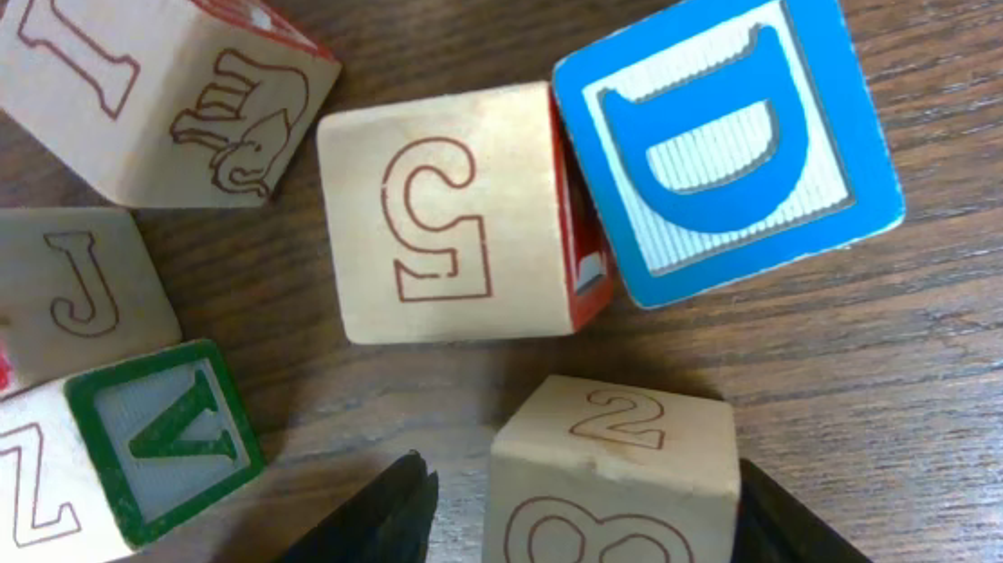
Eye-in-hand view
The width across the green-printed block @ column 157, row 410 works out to 0.03 m.
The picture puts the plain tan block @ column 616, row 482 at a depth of 0.07 m.
